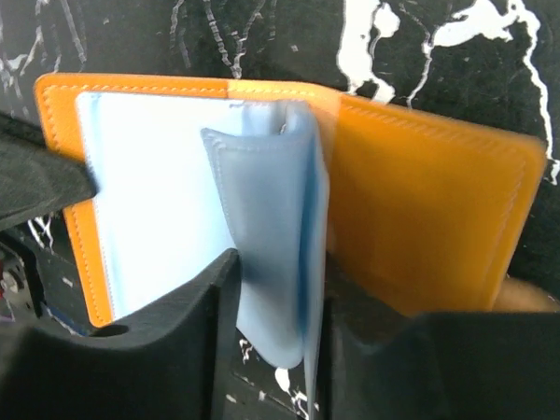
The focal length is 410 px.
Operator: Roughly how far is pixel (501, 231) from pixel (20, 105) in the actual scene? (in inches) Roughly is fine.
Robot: 10 in
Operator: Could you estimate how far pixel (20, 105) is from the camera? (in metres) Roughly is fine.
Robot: 0.23 m
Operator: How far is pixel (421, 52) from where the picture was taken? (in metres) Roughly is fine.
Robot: 0.11 m
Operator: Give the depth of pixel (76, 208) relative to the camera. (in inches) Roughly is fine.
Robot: 6 in
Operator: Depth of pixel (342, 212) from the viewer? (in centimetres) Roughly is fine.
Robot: 13 cm
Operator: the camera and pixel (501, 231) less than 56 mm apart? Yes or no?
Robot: No
